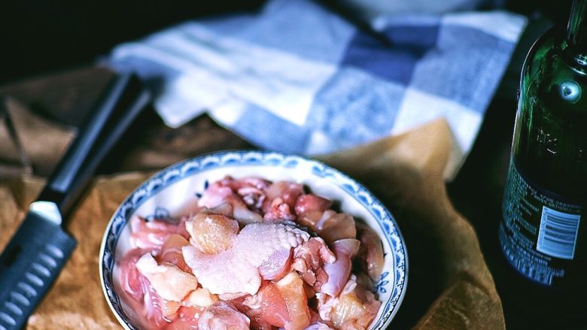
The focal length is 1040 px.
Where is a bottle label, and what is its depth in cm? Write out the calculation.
Pixel: (537, 230)
Opposite edges: (512, 159), (554, 278)
Span in the image = √((554 − 512)² + (278 − 159)²) = 126 px
Actual span ≈ 7.2 cm
Depth = focal length × actual span / span in the image = 1040 × 7.2 / 126 = 59.4 cm
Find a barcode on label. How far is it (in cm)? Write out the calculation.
Pixel: (558, 233)
Opposite edges: (555, 210), (559, 257)
Span in the image = √((559 − 555)² + (257 − 210)²) = 47 px
Actual span ≈ 2.7 cm
Depth = focal length × actual span / span in the image = 1040 × 2.7 / 47 = 59.7 cm
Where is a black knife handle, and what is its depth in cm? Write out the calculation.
Pixel: (95, 140)
Opposite edges: (53, 201), (136, 78)
Span in the image = √((136 − 53)² + (201 − 78)²) = 148 px
Actual span ≈ 10.2 cm
Depth = focal length × actual span / span in the image = 1040 × 10.2 / 148 = 71.7 cm
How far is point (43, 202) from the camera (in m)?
0.668
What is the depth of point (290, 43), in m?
0.824
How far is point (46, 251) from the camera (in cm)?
66.3
